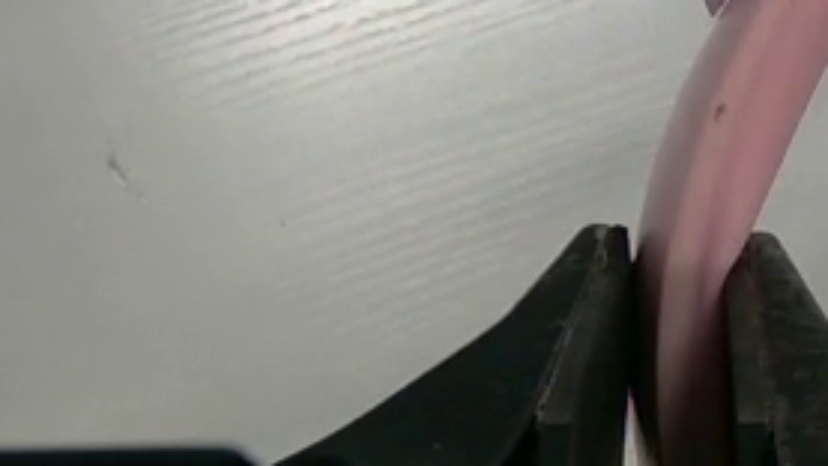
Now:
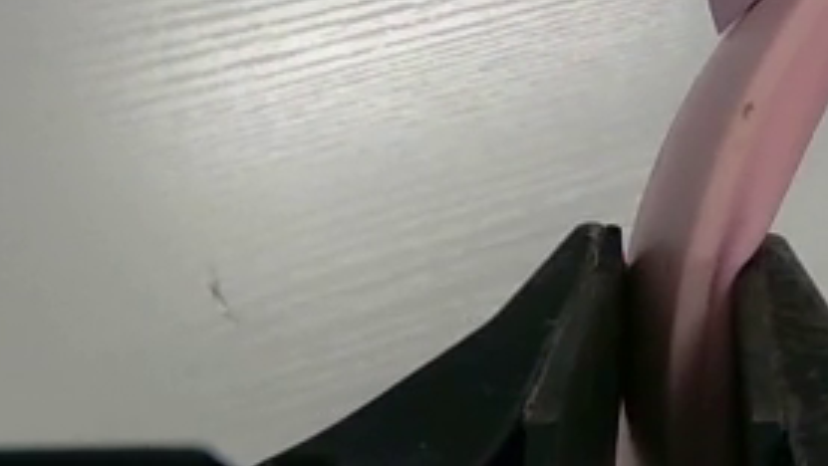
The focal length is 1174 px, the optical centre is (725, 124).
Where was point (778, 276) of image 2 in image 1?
on the gripper
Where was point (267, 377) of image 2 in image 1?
[174, 247]
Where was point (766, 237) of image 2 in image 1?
on the gripper
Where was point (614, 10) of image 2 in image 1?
out of view
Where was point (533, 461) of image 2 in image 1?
on the gripper
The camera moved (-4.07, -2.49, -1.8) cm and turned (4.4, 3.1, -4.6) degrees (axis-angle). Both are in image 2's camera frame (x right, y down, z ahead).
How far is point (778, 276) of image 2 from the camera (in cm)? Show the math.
Match in image 1: it moves with the camera, so can't triangulate
Depth ≈ 12.3 cm
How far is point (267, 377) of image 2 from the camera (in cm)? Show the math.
Match in image 1: (174, 247)
Lens distortion: small
With the camera's turn undone = (174, 247) rotated by (-4.4, -3.1, 4.6) degrees = (76, 295)
Parallax in x = 76 - 267 = -191 px
Pixels from centre = 76 - 725 = -649 px
Depth = (focal length * move right - pixels from centre * move ahead) / parallax = (1174 * (-4.07) - (-649) * (-1.8)) / (-191) = (-4778.18 - 1168.2) / (-191) = -5946.38 / (-191) = 31.1 cm
